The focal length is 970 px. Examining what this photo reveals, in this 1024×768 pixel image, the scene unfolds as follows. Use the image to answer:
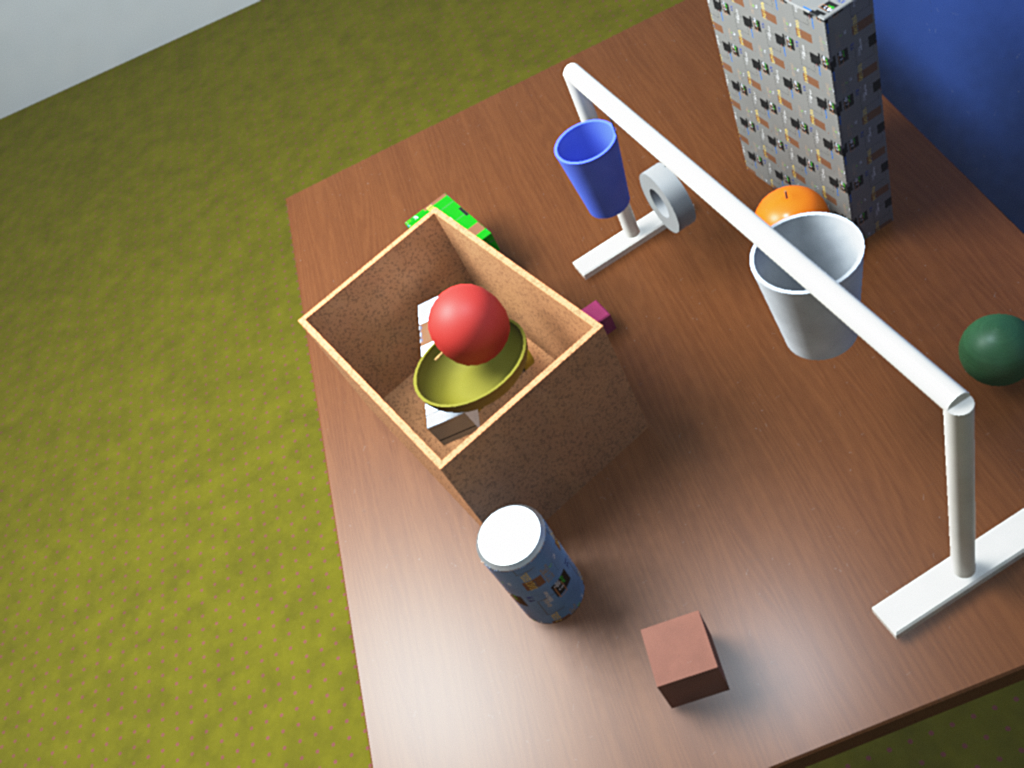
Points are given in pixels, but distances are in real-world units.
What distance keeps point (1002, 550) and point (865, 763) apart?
0.651m

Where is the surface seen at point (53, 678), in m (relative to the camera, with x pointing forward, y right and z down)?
(1.948, -0.922, 0.592)

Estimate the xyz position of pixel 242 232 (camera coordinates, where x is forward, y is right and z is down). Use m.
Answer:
(2.664, -0.741, -0.417)

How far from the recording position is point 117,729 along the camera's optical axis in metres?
1.815

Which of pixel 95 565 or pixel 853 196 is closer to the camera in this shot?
pixel 853 196

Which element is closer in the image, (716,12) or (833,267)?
(833,267)

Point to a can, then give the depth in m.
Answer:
(530, 563), 0.838 m

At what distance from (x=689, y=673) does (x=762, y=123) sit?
617 mm

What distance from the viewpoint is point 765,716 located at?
0.805 meters

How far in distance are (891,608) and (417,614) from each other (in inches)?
17.81

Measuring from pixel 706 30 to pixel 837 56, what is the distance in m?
0.555

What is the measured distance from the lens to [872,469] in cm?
90.2

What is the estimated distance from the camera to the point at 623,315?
3.702 ft

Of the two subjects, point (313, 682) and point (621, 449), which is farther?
point (313, 682)

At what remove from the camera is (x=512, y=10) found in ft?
9.346

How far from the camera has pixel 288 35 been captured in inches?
129.16

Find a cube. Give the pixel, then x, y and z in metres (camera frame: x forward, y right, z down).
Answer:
[684,659], at (0.804, 0.143, 0.229)

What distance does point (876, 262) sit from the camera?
3.419 ft

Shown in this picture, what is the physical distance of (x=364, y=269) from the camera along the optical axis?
42.35 inches
